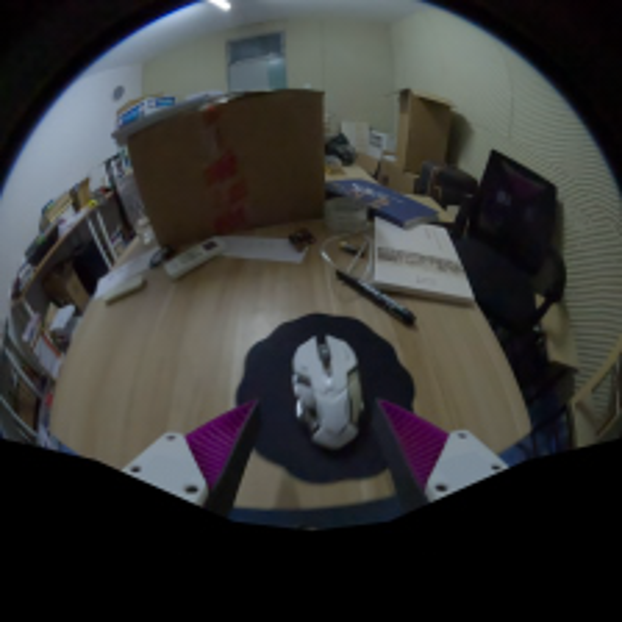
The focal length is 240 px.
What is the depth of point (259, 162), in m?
0.415
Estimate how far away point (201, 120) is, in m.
0.315
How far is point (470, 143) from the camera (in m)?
1.265
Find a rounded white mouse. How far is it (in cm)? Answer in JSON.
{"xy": [326, 384], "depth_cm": 21.6}
